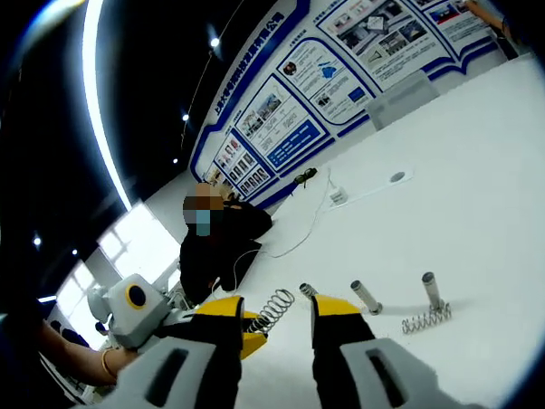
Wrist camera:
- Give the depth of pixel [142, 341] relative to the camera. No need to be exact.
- Its depth is about 12 centimetres.
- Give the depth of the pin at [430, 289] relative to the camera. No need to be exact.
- Its depth is about 10 centimetres.
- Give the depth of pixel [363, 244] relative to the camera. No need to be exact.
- Its depth is about 30 centimetres.
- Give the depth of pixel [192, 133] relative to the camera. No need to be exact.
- Its depth is about 368 centimetres.
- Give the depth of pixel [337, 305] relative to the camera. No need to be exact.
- Its depth is about 9 centimetres.
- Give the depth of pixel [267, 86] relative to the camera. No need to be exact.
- Its depth is about 217 centimetres.
